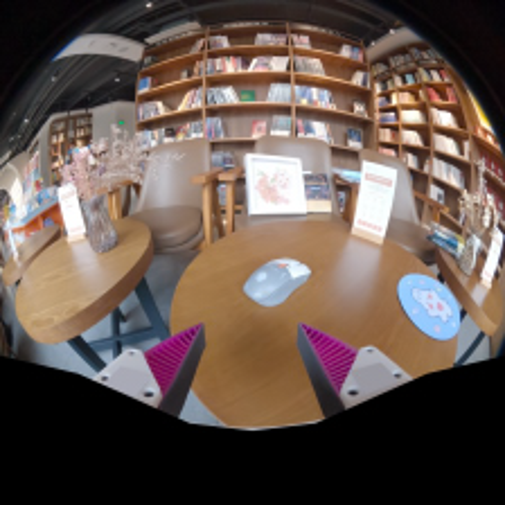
From the lens, the mouse is about thirty centimetres away.
The mouse measures six centimetres across.
